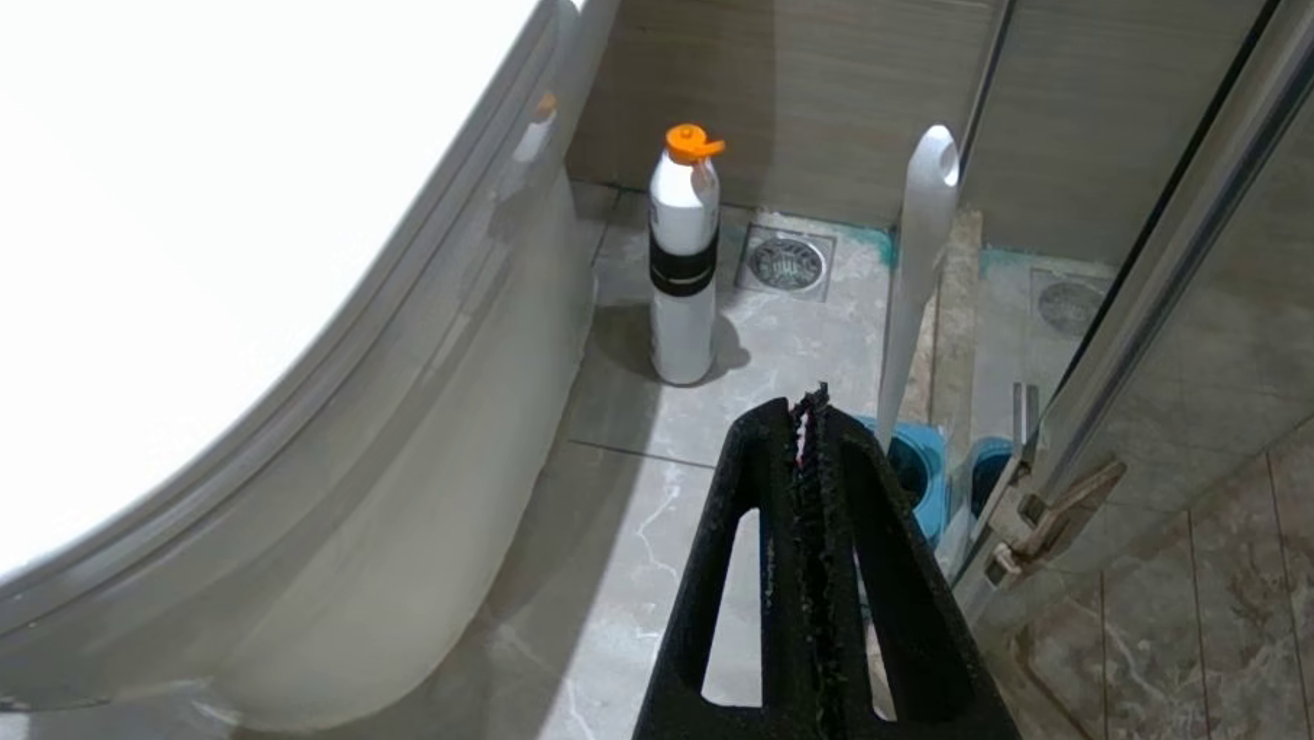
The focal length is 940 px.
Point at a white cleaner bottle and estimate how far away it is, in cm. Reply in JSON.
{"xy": [683, 184], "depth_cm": 73.2}
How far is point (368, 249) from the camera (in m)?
0.40
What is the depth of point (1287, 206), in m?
0.32
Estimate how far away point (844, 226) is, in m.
1.04
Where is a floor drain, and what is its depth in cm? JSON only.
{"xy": [787, 264], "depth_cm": 100.7}
